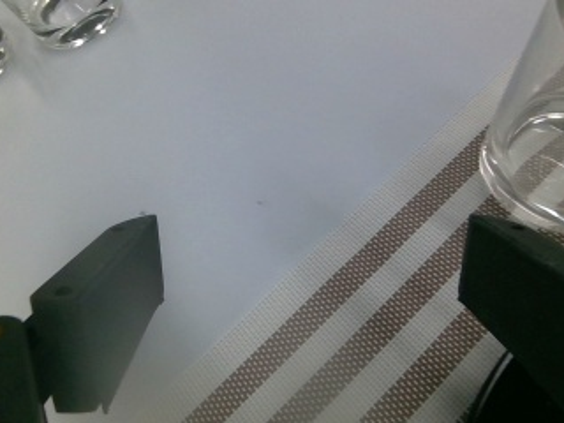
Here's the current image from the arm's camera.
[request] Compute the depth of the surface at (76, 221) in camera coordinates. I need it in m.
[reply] Looks like 0.198 meters.
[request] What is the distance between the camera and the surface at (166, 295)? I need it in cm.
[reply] Somewhere near 17.5 centimeters.
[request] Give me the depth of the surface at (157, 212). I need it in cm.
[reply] Its depth is about 19.3 centimeters.
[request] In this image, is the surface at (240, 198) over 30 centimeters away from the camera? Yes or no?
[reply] No.
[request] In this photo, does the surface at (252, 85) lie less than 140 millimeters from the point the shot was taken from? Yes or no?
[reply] No.
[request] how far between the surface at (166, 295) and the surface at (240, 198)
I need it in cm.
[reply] I get 5.7 centimeters.
